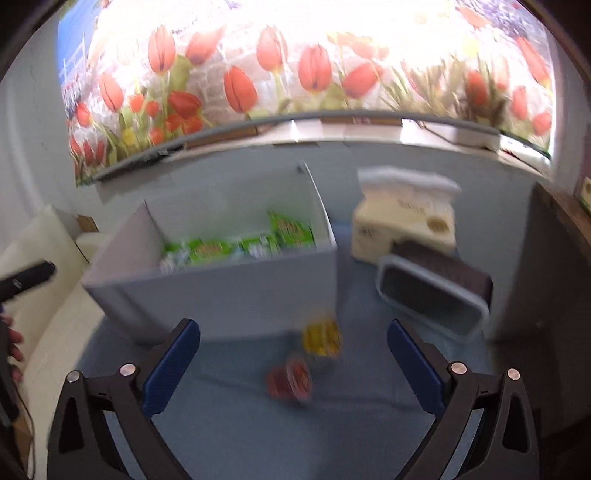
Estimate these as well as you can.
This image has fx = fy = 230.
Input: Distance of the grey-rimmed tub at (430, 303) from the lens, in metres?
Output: ~0.21m
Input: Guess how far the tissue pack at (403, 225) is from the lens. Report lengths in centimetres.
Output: ~25cm
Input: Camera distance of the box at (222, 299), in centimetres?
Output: ~20cm
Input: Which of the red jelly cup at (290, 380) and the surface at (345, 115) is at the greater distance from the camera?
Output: the surface at (345, 115)
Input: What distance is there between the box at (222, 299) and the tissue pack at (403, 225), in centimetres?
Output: ~22cm
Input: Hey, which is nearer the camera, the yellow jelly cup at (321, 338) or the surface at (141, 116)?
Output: the yellow jelly cup at (321, 338)
